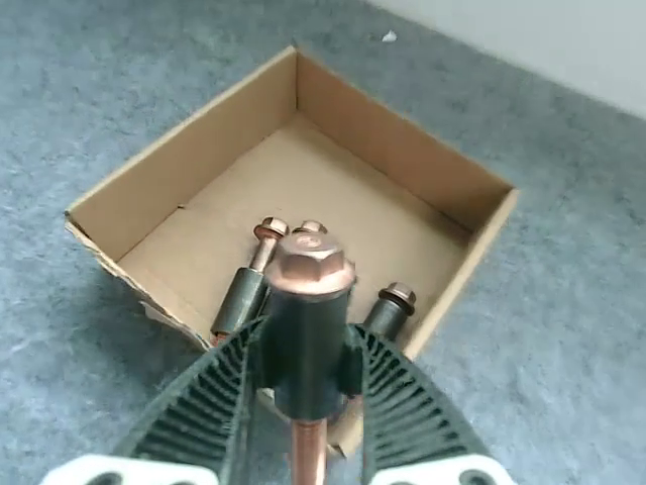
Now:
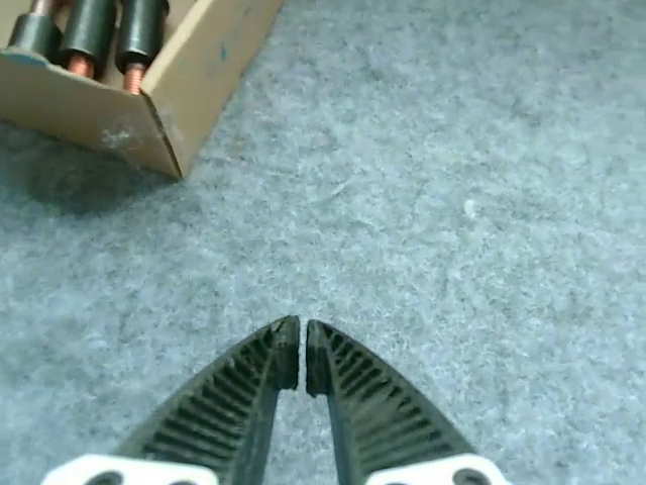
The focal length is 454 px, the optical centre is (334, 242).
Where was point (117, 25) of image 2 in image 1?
hidden
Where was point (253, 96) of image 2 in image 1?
hidden
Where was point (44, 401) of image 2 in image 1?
out of view
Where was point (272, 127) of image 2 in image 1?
hidden
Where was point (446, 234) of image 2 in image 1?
out of view
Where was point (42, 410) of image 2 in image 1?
out of view
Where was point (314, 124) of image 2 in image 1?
hidden
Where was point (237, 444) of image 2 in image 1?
on the gripper
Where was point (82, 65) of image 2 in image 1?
hidden
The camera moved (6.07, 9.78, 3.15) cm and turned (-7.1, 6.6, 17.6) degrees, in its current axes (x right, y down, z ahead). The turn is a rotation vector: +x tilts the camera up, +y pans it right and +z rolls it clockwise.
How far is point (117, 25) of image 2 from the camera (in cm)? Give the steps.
Same point in image 1: hidden, so can't triangulate
Depth by eye ~ 20.5 cm
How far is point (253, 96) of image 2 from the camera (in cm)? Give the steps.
Same point in image 1: hidden, so can't triangulate
Depth by eye ~ 20.3 cm
